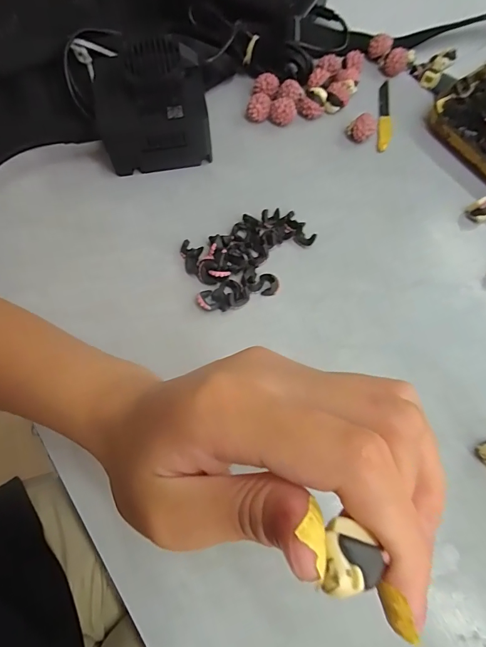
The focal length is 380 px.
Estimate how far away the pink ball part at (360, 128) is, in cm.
30.6
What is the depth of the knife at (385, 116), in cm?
32.1
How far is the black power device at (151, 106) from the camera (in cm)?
28.7
